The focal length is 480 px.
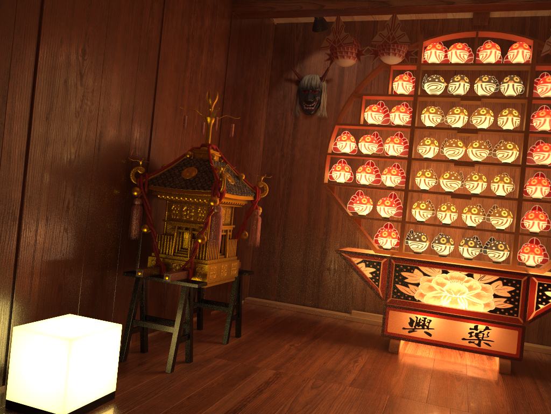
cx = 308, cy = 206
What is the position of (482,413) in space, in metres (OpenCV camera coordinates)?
(0.82, 0.98, 2.26)

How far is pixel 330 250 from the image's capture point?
13.5 ft

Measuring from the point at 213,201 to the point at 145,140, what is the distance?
2.14 ft

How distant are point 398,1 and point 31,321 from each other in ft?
9.28

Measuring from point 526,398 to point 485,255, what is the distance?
1384 mm

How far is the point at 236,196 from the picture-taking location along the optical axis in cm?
269

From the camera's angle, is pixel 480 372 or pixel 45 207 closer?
pixel 45 207

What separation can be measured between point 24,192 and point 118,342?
2.45ft

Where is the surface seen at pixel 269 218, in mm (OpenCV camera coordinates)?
(-351, 104, 4285)

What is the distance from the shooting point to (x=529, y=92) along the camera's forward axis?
3088mm

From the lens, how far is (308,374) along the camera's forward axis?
8.35 feet

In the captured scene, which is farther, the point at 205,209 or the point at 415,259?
the point at 415,259

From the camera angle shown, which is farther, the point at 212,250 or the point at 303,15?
the point at 303,15

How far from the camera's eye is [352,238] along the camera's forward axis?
4.05 meters

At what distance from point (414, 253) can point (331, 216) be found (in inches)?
39.3

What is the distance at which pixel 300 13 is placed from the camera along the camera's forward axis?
3.45m

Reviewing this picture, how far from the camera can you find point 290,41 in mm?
4280

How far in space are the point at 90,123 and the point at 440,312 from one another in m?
2.34

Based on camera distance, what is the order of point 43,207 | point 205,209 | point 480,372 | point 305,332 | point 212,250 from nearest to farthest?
point 43,207
point 212,250
point 205,209
point 480,372
point 305,332

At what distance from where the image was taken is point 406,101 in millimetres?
3952

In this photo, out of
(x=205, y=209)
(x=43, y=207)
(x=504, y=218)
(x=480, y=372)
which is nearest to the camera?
(x=43, y=207)

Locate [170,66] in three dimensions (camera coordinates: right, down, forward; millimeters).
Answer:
(-838, -851, 2888)

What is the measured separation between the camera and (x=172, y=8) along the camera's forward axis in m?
2.85
